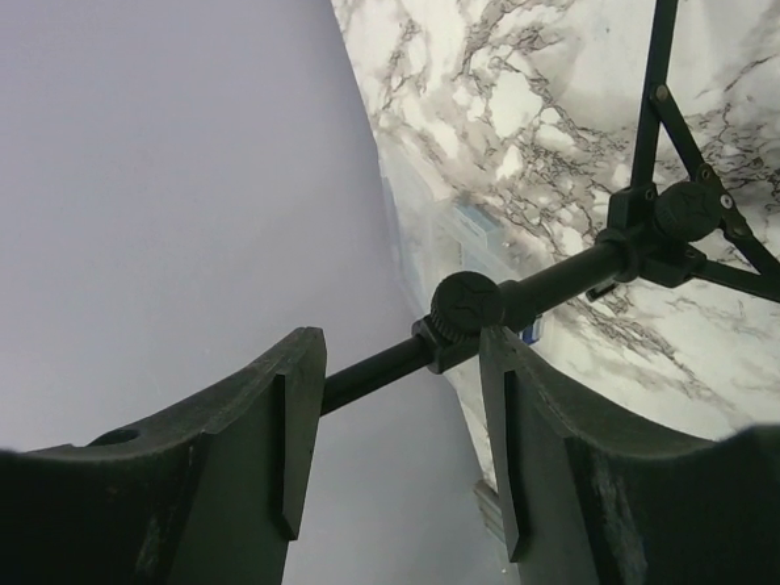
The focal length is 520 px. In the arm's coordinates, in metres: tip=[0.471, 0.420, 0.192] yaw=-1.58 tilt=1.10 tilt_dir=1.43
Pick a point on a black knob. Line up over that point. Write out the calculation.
Black knob: pixel (687, 209)
Going straight down, the gripper lands at: (482, 307)
Error right in the picture ≈ -0.002 m
Error up in the picture ≈ 0.005 m
Picture right, in the arm's axes = (cos(yaw), sin(yaw)) = (cos(-1.58), sin(-1.58)) = (-0.009, -1.000)
Picture up, in the arm's axes = (-sin(yaw), cos(yaw)) = (1.000, -0.009)
Move = error right * picture right + error up * picture up = -0.002 * (-0.009, -1.000) + 0.005 * (1.000, -0.009) = (0.005, 0.002) m
New position = tip + move = (0.471, 0.420) + (0.005, 0.002) = (0.476, 0.422) m
Length of the move = sqrt(0.005^2 + 0.002^2) = 0.005 m
Lined up before moving (within 0.02 m)? 0.005 < 0.02, so yes
